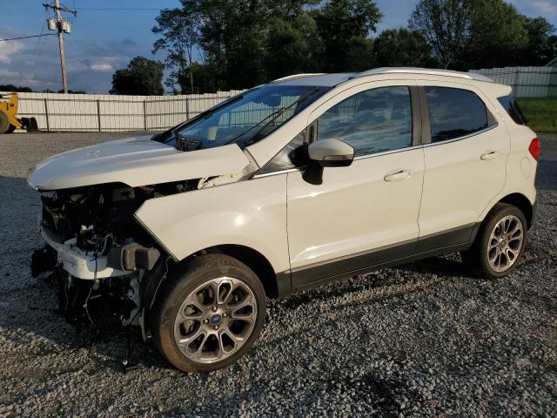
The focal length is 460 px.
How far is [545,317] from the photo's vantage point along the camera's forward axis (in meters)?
3.75

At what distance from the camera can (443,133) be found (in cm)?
390

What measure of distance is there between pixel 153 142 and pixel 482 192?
2913mm

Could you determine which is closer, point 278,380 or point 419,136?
point 278,380

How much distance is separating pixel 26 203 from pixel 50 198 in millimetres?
4580

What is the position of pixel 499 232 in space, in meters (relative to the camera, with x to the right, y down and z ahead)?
(2.11, 0.23, 4.41)

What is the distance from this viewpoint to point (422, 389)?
2811mm

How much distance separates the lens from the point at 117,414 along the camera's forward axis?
2.58 m

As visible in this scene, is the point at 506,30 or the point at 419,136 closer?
the point at 419,136

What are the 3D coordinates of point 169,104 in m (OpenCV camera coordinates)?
(-6.62, -6.35, 28.05)

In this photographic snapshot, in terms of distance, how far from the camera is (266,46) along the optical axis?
47.2 m

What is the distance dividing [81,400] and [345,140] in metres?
2.42

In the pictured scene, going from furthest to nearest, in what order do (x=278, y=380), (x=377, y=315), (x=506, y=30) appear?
(x=506, y=30)
(x=377, y=315)
(x=278, y=380)

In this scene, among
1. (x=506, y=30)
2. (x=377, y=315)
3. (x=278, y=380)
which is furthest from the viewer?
(x=506, y=30)

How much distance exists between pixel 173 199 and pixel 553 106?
27378mm

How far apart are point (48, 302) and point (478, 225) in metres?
3.82

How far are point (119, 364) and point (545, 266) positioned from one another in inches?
166

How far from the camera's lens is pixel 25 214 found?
21.8ft

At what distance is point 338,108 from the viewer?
3.42m

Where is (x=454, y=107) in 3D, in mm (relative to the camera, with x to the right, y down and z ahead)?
(1534, -883, 4031)

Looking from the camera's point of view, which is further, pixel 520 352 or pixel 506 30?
pixel 506 30

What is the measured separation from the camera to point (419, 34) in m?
50.0

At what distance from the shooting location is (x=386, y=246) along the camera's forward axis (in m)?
3.65
